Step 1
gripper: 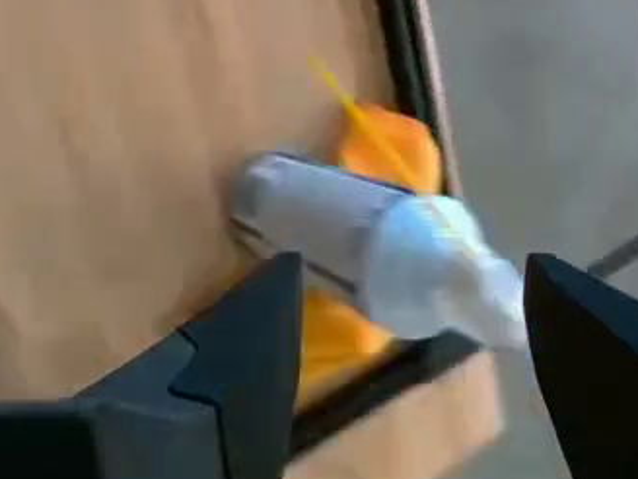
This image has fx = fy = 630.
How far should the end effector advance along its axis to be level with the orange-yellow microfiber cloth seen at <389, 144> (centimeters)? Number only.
30.7
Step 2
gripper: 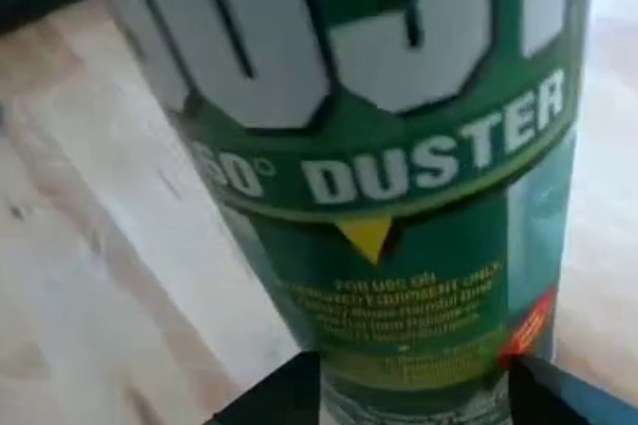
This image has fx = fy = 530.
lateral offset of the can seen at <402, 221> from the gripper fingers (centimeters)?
left 0.7
